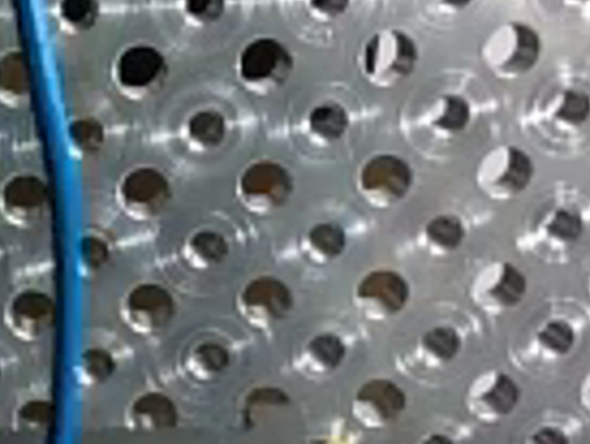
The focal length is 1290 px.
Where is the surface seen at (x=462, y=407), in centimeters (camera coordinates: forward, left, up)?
(23.5, -2.9, -3.3)

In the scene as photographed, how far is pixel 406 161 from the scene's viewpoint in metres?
0.22

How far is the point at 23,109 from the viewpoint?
206 millimetres

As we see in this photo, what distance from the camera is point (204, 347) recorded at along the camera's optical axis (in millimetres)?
225

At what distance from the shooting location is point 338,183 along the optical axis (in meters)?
0.22

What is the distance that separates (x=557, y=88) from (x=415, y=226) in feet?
0.10

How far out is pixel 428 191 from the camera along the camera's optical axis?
224 mm

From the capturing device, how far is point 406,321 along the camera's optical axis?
0.23 metres

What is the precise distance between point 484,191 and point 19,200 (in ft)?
0.26

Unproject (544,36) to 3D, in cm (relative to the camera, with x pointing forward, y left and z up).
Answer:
(22.2, -3.9, 3.0)

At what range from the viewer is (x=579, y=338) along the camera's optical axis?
23.6 cm

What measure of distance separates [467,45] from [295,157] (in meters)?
0.03

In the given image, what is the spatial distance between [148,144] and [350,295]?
4.4 cm

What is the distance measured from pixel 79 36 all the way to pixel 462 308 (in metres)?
0.08

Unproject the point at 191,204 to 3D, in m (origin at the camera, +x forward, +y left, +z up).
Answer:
(0.216, 0.017, 0.003)

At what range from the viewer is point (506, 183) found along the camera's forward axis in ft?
0.75

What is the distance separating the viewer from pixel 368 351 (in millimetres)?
229

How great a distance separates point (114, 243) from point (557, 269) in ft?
0.25
